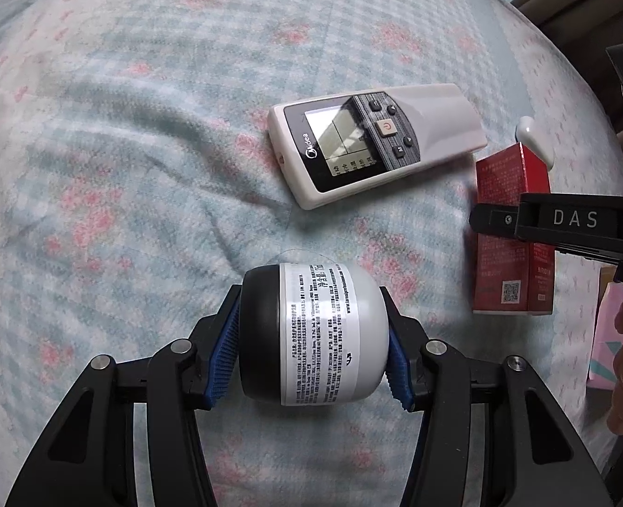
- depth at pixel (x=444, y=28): 8.7 in
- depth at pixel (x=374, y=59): 6.9 in
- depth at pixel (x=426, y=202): 6.5 in
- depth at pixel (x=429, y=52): 7.8 in
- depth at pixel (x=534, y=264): 4.8 in
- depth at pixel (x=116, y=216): 4.6 in
